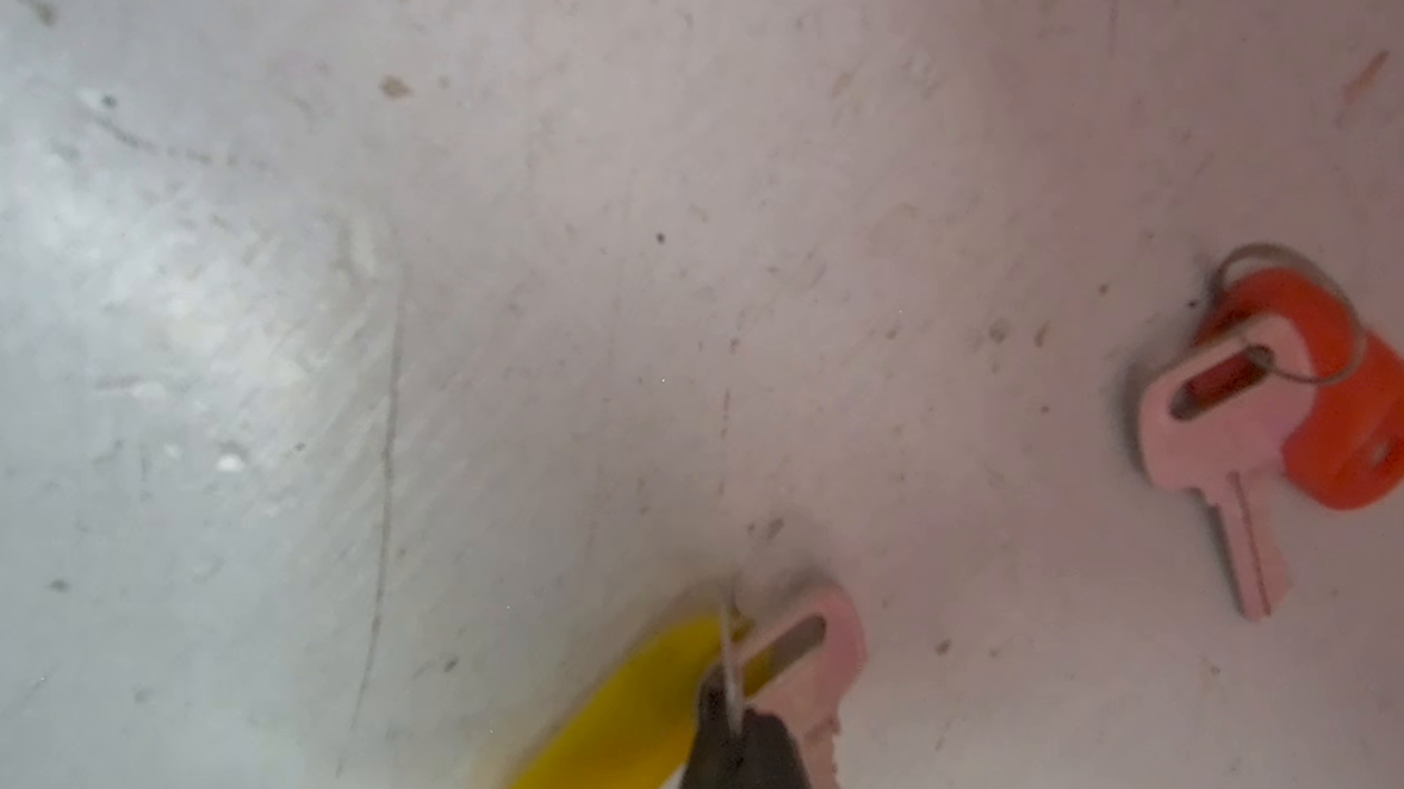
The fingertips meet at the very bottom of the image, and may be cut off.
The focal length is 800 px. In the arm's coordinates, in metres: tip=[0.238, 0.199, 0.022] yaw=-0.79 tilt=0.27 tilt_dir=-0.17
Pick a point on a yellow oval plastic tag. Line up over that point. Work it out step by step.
Yellow oval plastic tag: pixel (591, 763)
Where the gripper would land: (704, 702)
Gap right in the picture ≈ -0.014 m
Gap up in the picture ≈ -0.006 m
Picture right, in the arm's axes = (cos(yaw), sin(yaw)) = (cos(-0.79), sin(-0.79)) = (0.704, -0.710)
Picture up, in the arm's axes = (-sin(yaw), cos(yaw)) = (0.710, 0.704)
Move = gap right · picture right + gap up · picture up = -0.014 · (0.704, -0.710) + (-0.006) · (0.710, 0.704) = (-0.014, 0.006) m
New position = tip + move = (0.238, 0.199) + (-0.014, 0.006) = (0.224, 0.205) m
Distance to move = √((-0.014)² + 0.006²) = 0.015 m
Already lined up (within 0.02 m)? 0.015 < 0.02, so yes
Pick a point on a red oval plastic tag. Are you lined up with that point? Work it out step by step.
Red oval plastic tag: pixel (1358, 422)
Where the gripper would land: (704, 702)
Gap right in the picture ≈ 0.097 m
Gap up in the picture ≈ 0.026 m
Picture right, in the arm's axes = (cos(yaw), sin(yaw)) = (cos(-0.79), sin(-0.79)) = (0.704, -0.710)
Picture up, in the arm's axes = (-sin(yaw), cos(yaw)) = (0.710, 0.704)
Move = gap right · picture right + gap up · picture up = 0.097 · (0.704, -0.710) + 0.026 · (0.710, 0.704) = (0.087, -0.051) m
New position = tip + move = (0.238, 0.199) + (0.087, -0.051) = (0.325, 0.148) m
Distance to move = √(0.087² + (-0.051)²) = 0.101 m
Lined up (within 0.02 m)? 0.101 ≥ 0.02, so no
